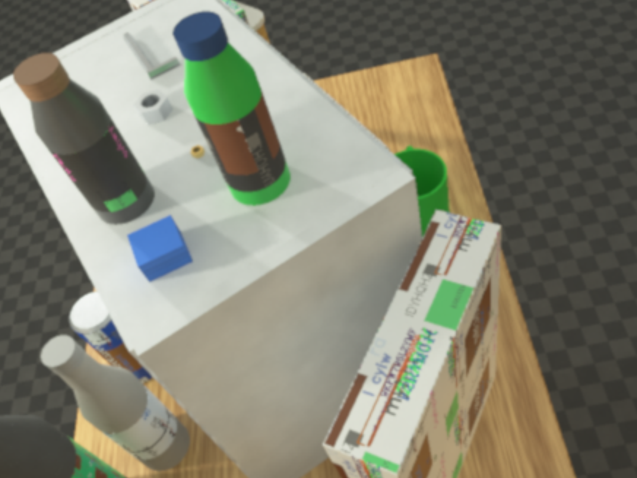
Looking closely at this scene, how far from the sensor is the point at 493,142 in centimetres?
182.2

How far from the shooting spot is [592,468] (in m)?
1.242

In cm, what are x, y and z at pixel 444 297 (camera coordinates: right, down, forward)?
(9.2, 4.3, 47.0)

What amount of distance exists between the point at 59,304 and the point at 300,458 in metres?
1.323

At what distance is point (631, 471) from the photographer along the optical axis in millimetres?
1224

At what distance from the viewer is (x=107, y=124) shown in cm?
44.9

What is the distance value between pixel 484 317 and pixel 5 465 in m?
0.407

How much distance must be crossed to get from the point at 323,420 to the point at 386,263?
0.652 ft

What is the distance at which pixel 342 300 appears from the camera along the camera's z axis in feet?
1.684

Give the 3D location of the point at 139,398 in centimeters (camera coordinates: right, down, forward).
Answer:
(-17.3, 15.4, 62.9)

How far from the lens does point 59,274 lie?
1.853 meters

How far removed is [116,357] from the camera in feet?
2.416

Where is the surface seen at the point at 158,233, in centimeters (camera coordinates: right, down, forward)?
(-11.1, -0.4, 45.8)

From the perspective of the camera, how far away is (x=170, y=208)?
498mm

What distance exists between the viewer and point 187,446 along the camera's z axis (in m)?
0.727

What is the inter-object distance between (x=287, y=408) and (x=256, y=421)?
3.1 centimetres
